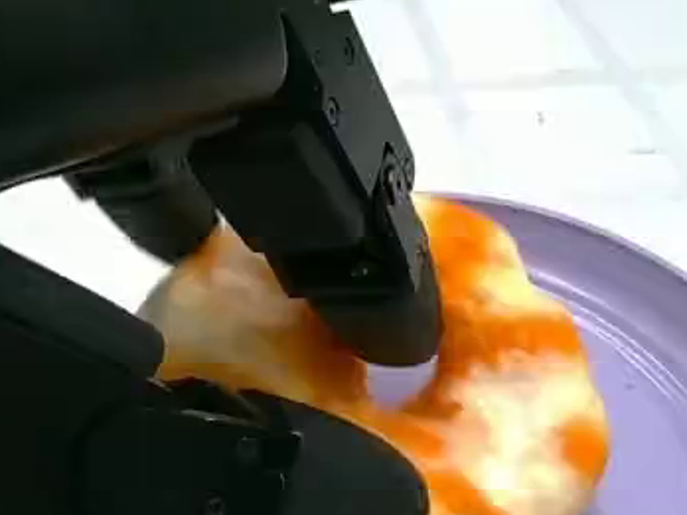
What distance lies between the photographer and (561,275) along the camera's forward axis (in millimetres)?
267

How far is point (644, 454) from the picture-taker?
0.739ft

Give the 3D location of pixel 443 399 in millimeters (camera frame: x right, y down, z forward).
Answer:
(22, 31, 171)

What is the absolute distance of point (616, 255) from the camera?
0.855 ft

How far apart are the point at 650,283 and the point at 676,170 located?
0.104 meters

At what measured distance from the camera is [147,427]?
97 mm

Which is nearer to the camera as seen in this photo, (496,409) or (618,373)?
(496,409)

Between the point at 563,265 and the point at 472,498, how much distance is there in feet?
0.411

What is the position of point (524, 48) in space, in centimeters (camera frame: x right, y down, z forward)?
(9.2, -10.8, 41.3)

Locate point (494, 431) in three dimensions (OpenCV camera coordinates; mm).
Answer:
(33, 38, 169)

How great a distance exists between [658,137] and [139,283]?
0.235 meters

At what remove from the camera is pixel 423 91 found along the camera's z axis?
381 mm

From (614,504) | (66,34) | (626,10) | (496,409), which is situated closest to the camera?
(66,34)

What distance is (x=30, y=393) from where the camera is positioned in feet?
0.289

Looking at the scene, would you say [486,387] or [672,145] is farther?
[672,145]

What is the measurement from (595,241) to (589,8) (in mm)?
232

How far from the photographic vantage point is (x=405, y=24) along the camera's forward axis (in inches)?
16.99

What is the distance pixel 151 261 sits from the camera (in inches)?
11.46

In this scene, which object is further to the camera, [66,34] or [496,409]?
[496,409]

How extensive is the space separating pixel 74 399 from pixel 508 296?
0.110 m

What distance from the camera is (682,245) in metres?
0.301

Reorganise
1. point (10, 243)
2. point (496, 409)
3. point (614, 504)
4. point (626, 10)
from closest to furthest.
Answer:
point (496, 409)
point (614, 504)
point (10, 243)
point (626, 10)

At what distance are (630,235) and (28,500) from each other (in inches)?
10.40
